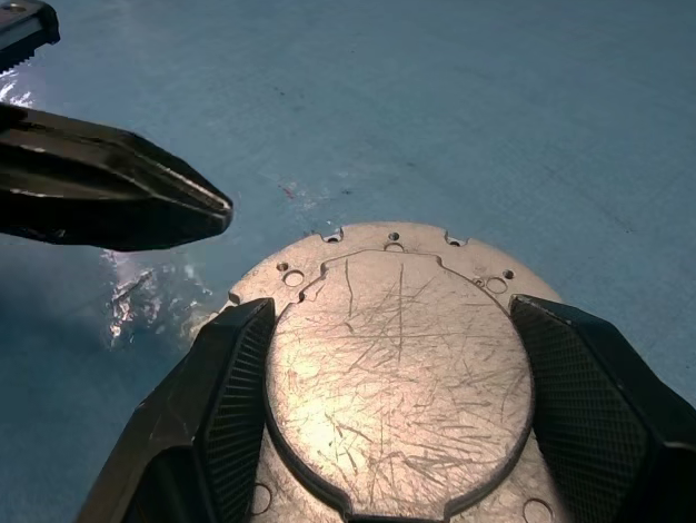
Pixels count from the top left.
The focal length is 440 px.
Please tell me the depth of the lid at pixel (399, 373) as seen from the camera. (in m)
0.090 metres.
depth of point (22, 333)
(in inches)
5.8 inches.
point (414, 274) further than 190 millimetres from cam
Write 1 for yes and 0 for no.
0
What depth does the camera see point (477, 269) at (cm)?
11.4 centimetres.
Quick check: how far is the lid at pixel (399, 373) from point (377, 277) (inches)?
1.0 inches.
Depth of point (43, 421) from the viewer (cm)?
12.8 centimetres.
